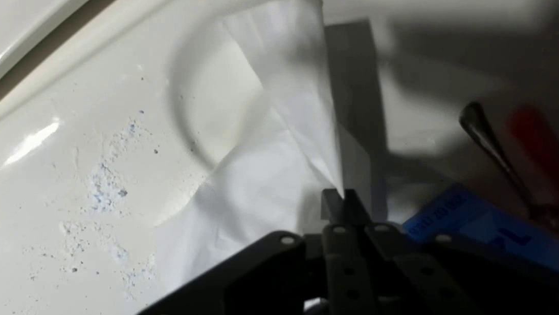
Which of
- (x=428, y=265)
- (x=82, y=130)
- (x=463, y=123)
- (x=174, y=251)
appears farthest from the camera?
(x=463, y=123)

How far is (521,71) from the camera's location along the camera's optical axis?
0.877 feet

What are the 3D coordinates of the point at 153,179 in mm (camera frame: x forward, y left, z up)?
(228, 77, -13)

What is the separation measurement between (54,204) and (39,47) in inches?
3.61

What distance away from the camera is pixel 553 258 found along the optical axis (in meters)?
0.199

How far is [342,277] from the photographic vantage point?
0.094 m

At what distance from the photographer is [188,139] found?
0.226 m

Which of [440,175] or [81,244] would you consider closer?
[81,244]

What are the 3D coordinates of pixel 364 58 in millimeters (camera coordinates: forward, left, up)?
(240, -54, 62)

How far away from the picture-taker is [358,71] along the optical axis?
242 millimetres

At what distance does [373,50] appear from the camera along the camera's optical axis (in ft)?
0.789

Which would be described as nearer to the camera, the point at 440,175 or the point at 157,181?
the point at 157,181

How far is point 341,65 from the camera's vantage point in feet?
0.782

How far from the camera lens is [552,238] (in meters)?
0.208

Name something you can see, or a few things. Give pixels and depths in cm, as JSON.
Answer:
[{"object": "white paper towel", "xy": [297, 79], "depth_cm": 17.2}]

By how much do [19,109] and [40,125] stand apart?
1.3 centimetres

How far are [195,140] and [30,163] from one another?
9.2 centimetres

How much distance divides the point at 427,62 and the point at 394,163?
70mm
